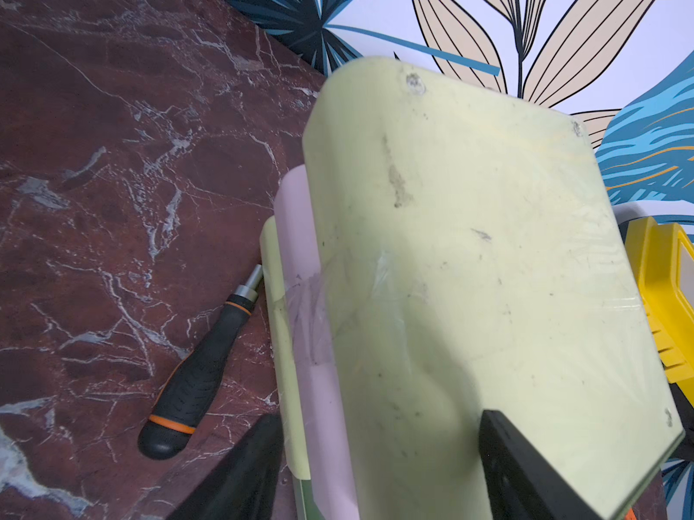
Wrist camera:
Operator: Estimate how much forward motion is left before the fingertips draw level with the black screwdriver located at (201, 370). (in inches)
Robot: Approx. 4.1in.
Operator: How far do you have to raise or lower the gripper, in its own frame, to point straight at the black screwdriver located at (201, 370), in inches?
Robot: The gripper should go 3.4in down.
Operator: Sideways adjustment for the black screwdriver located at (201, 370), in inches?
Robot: Looks like 5.4in left.
